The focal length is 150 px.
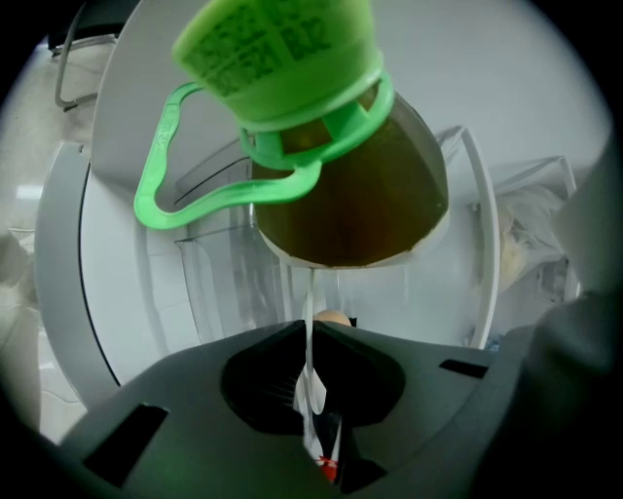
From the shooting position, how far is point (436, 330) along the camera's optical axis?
0.979 ft

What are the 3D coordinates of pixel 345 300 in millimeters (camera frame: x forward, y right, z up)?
(371, 95, -135)

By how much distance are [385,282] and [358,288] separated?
0.073 metres

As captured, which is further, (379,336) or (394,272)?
(394,272)

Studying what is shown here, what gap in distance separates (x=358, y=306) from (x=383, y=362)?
352 mm

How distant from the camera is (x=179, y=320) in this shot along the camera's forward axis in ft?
0.475

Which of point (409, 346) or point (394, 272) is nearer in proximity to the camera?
point (409, 346)

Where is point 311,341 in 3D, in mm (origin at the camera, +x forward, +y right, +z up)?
(97, 1, -67)

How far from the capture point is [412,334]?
1.061ft

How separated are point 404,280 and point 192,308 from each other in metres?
0.438

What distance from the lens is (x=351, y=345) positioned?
65 millimetres

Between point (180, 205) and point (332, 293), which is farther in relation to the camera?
point (332, 293)

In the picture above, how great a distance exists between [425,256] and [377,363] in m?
0.372

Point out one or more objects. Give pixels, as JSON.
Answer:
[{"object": "plate", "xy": [312, 387]}, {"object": "egg", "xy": [333, 317]}, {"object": "green bottle", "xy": [291, 117]}]

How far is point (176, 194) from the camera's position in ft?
0.479

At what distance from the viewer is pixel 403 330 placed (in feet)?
1.089

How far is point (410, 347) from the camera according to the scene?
0.174 ft

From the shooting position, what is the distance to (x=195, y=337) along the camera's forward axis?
0.158 metres
